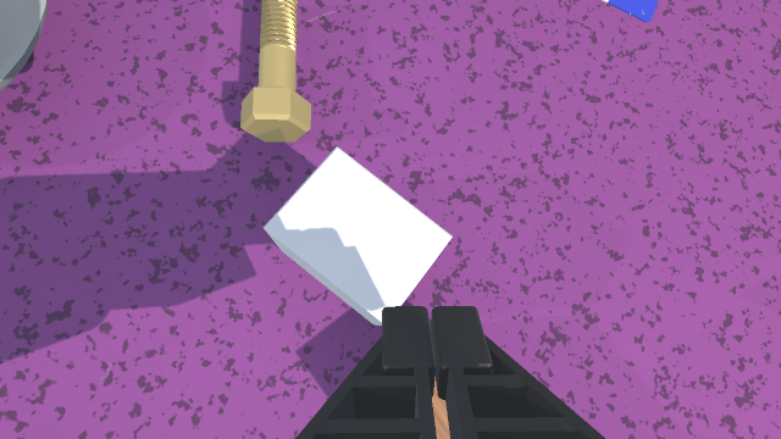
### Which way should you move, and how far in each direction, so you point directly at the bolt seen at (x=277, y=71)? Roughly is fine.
2 inches to the left, 1 inch up

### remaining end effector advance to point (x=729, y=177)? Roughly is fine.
5 inches

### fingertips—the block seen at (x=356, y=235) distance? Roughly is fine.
2 inches

